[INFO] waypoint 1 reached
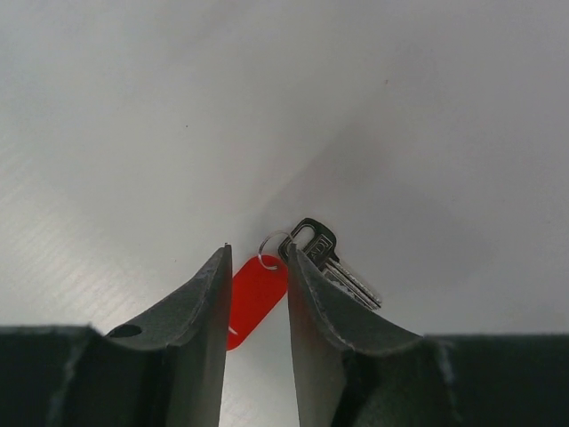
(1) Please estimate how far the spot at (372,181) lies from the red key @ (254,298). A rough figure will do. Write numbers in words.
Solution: seventy-four millimetres
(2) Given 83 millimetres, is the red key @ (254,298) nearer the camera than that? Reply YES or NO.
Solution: NO
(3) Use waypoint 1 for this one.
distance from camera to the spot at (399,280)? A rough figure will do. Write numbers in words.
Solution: one hundred seventy-eight millimetres
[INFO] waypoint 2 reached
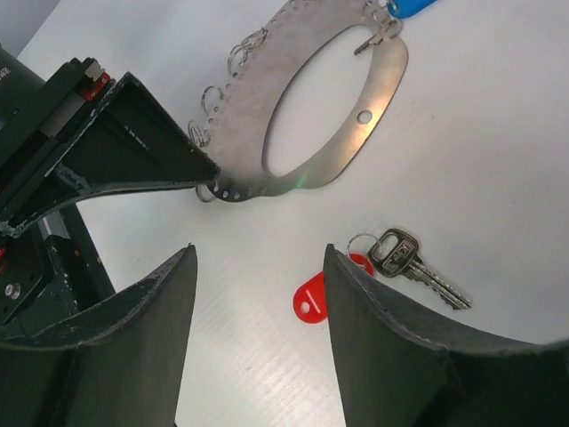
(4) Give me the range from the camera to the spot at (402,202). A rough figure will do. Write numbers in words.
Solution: two hundred six millimetres
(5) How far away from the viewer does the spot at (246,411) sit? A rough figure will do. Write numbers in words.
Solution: two hundred ten millimetres
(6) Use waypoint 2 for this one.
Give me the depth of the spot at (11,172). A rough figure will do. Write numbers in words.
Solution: one hundred seventy-one millimetres
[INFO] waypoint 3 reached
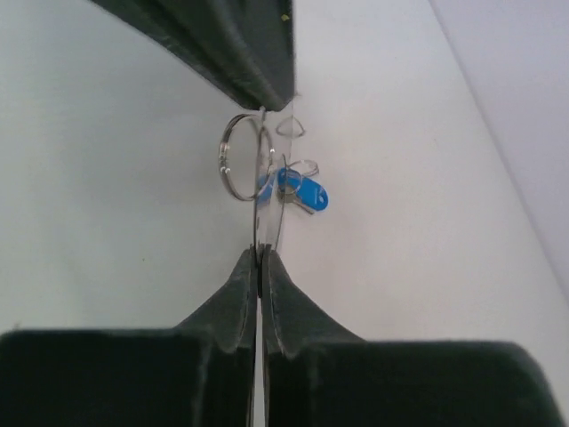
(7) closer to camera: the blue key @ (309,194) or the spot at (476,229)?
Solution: the blue key @ (309,194)
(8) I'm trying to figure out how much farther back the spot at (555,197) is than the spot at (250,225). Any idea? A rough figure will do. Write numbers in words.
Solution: three hundred three millimetres
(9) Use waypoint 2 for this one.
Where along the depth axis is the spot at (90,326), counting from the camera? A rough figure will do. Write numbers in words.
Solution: seventy-three millimetres
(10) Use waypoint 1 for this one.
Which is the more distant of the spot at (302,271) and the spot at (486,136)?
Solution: the spot at (486,136)
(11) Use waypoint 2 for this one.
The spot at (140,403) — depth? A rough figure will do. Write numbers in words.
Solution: eighty-one millimetres
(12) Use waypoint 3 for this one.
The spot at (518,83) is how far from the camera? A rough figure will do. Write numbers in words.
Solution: five hundred thirty-five millimetres
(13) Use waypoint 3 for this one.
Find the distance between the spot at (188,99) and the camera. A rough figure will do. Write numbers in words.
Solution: two hundred forty-one millimetres
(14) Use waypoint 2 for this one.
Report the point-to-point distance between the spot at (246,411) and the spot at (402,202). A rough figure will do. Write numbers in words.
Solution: one hundred forty-two millimetres
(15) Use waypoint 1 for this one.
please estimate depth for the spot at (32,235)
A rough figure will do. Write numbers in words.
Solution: one hundred sixty millimetres
